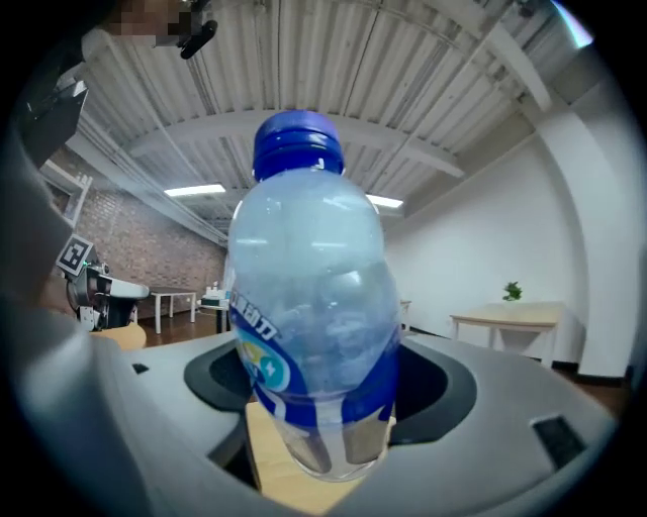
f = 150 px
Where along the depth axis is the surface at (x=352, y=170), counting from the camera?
7.7 feet

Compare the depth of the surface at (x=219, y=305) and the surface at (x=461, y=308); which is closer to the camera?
the surface at (x=219, y=305)

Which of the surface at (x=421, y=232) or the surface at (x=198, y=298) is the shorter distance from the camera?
the surface at (x=421, y=232)

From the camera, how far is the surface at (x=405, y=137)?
4.9 feet

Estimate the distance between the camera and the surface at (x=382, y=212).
10.3 feet

